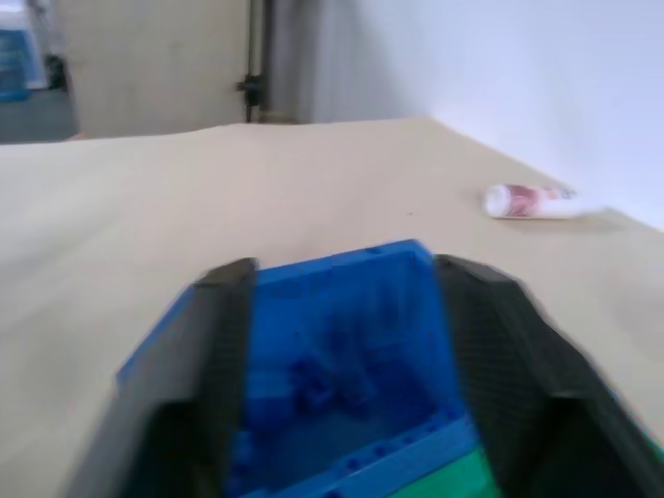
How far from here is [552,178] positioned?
0.646m

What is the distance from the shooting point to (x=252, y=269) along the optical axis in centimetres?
9.4

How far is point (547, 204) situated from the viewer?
0.501 metres

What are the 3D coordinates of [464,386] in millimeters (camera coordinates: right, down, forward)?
(27, 28, 81)

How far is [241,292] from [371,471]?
99 millimetres

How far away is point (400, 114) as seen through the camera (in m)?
0.917

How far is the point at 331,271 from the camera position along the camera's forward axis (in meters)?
0.221

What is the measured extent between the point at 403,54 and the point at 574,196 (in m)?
0.528

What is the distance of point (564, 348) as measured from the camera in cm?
6.4

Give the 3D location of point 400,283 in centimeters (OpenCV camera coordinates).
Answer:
(4.5, 2.2, 24.9)

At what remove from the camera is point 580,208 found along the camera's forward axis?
0.520 meters

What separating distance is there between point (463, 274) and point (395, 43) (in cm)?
93.4

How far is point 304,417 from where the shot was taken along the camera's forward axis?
9.17 inches

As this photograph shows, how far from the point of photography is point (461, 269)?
0.084 metres

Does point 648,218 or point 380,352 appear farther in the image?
point 648,218

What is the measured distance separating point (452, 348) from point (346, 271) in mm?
140

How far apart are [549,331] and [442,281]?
1.13 inches

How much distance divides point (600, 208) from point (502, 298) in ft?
1.910

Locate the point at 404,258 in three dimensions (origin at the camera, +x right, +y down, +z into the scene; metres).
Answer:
(0.046, 0.007, 0.242)
